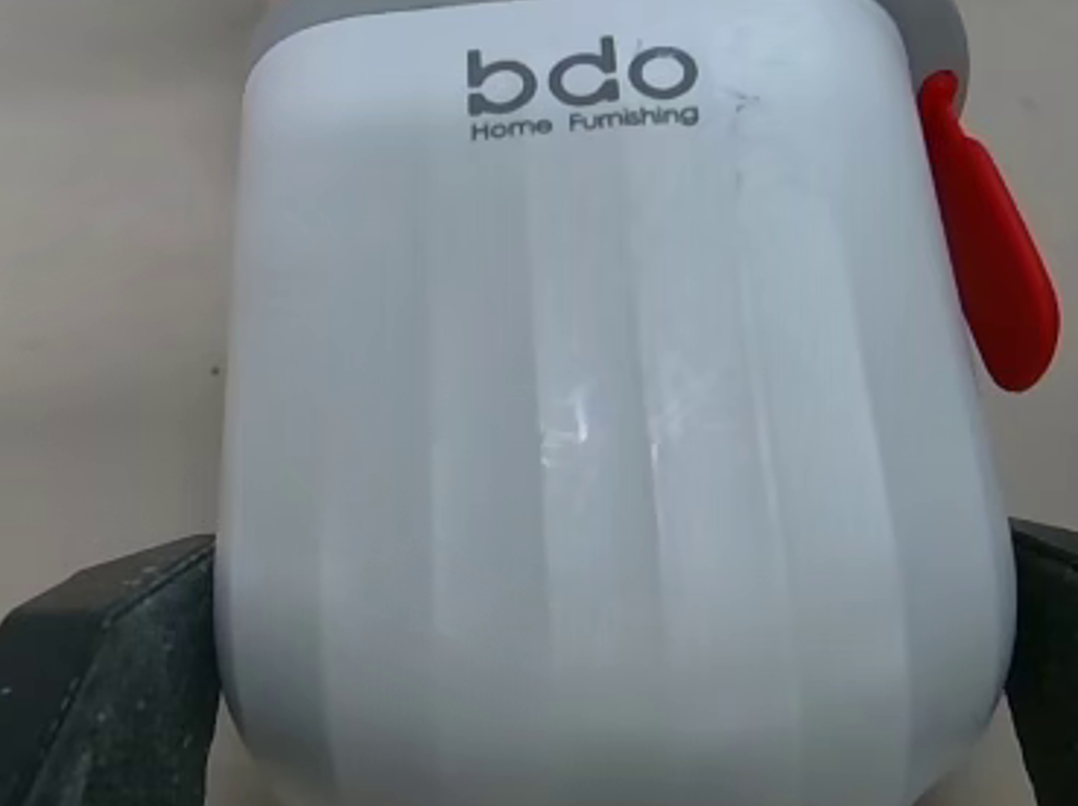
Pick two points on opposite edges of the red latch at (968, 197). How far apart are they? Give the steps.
Actual span ≈ 3.0 cm
Edges: (923, 84), (1040, 377)
Span in the image = √((1040 − 923)² + (377 − 84)²) = 315 px
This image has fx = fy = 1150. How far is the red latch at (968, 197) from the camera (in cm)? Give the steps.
Depth = focal length × actual span / span in the image = 1150 × 3.0 / 315 = 11.0 cm
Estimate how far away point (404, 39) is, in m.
0.100
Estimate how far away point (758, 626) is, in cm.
7.6
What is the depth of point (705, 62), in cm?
9.5
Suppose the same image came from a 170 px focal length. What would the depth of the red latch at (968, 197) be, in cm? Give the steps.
Depth = focal length × actual span / span in the image = 170 × 3.0 / 315 = 1.6 cm
